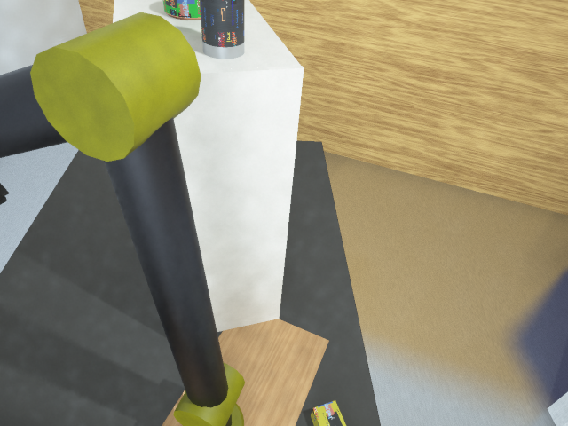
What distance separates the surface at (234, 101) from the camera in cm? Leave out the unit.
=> 50.8
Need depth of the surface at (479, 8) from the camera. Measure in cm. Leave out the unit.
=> 221.1
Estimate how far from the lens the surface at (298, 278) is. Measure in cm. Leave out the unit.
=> 97.1
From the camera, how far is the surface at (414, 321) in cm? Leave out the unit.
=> 201.5
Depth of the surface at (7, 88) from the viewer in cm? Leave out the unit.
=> 28.1
